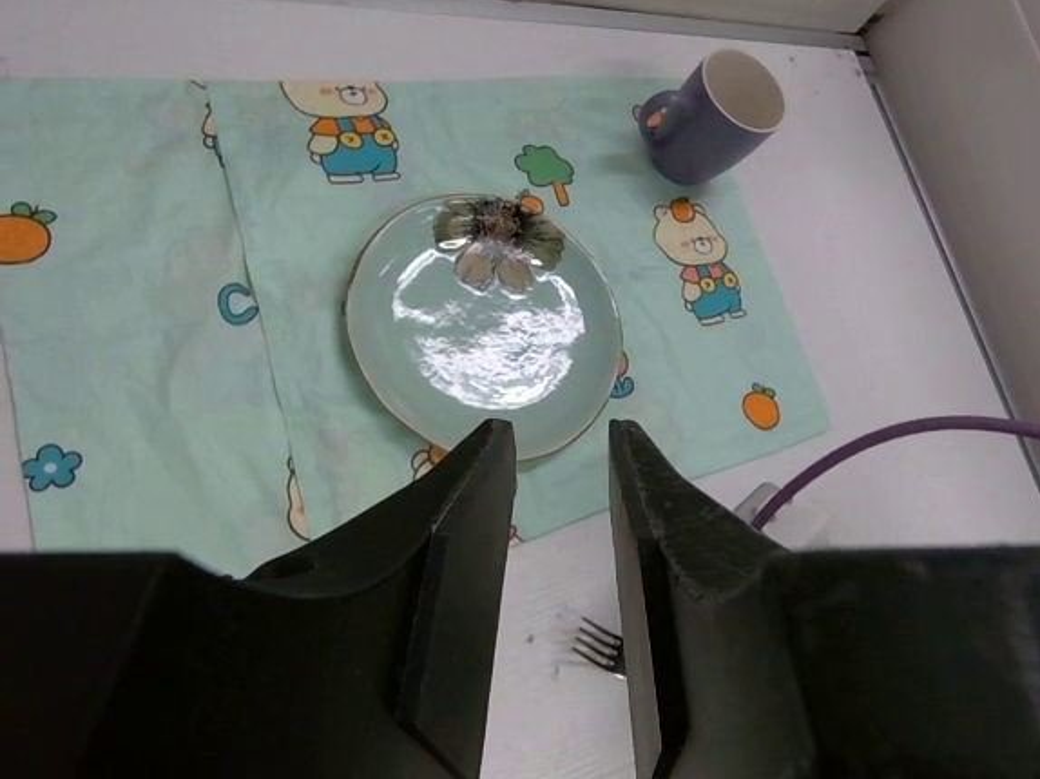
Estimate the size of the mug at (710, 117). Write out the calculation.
Physical span: about 11.8 cm
Opposite edges: (652, 159), (770, 75)
Span in the image = sqrt((770 - 652)^2 + (159 - 75)^2) = 145 px
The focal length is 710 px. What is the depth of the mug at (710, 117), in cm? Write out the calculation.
Depth = focal length * physical span / span in the image = 710 * 11.8 / 145 = 57.8 cm
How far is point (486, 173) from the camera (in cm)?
55.3
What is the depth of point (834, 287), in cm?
68.5
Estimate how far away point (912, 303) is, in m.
0.73
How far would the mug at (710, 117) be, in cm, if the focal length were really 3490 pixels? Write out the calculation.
Depth = focal length * physical span / span in the image = 3490 * 11.8 / 145 = 284.0 cm
